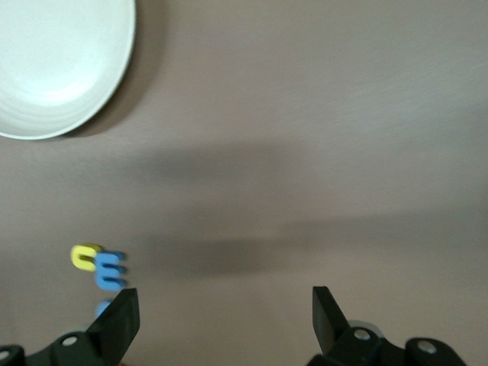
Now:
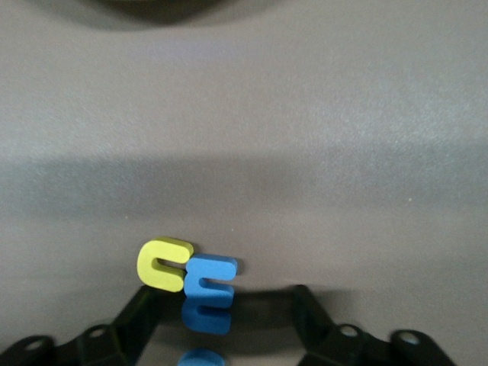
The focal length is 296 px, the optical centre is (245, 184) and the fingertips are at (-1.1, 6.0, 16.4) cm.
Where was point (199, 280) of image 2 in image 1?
[102, 264]
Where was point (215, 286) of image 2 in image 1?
[111, 267]
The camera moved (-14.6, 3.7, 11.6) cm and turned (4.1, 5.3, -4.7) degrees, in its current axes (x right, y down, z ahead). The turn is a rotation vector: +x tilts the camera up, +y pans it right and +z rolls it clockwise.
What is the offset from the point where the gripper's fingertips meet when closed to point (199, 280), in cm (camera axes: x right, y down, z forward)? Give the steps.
Match in image 1: (102, 264)
Lens distortion: small
Without the rotation = (102, 264) rotated by (-4.1, -5.3, 4.7) degrees = (55, 278)
Disparity in x = 55 - 199 = -144 px
Pixels from centre = 55 - 245 = -190 px
Depth = (focal length × move right - pixels from centre × move ahead) / disparity = (296 × (-14.6) - (-190) × 11.6) / (-144) = (-4321.6 - (-2204)) / (-144) = -2117.6 / (-144) = 14.7 cm
Right of the camera = (x - centre x) × depth / focal length = (199 - 245) × 14.7 / 296 = -2.3 cm
Down from the camera = (y - centre y) × depth / focal length = (280 - 184) × 14.7 / 296 = 4.8 cm
From the fingertips = (right, down, depth) - fingertips = (-2.3, 4.8, 14.7) - (-1.1, 6.0, 16.4) = (-1.2, -1.2, -1.7) cm
Is that point where the fingertips would close? maybe
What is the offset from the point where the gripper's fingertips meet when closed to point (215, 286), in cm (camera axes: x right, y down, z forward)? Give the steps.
Match in image 1: (111, 267)
Lens distortion: small
Without the rotation = (111, 267) rotated by (-4.1, -5.3, 4.7) degrees = (65, 282)
Disparity in x = 65 - 215 = -150 px
Pixels from centre = 65 - 245 = -180 px
Depth = (focal length × move right - pixels from centre × move ahead) / disparity = (296 × (-14.6) - (-180) × 11.6) / (-150) = (-4321.6 - (-2088)) / (-150) = -2233.6 / (-150) = 14.9 cm
Right of the camera = (x - centre x) × depth / focal length = (215 - 245) × 14.9 / 296 = -1.5 cm
Down from the camera = (y - centre y) × depth / focal length = (286 - 184) × 14.9 / 296 = 5.1 cm
From the fingertips = (right, down, depth) - fingertips = (-1.5, 5.1, 14.9) - (-1.1, 6.0, 16.4) = (-0.4, -0.9, -1.5) cm
Is that point where the fingertips would close? yes
